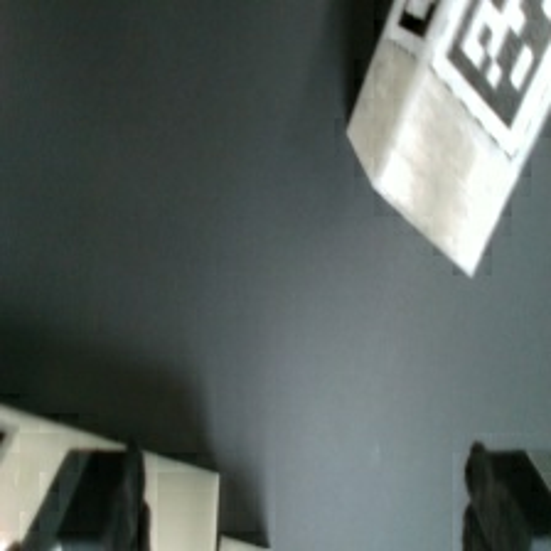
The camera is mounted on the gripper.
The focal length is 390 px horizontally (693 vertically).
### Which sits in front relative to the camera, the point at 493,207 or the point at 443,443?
point at 493,207

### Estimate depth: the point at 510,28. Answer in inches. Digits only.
3.3

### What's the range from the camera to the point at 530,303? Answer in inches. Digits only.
5.4

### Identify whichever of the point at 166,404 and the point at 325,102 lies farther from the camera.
point at 166,404

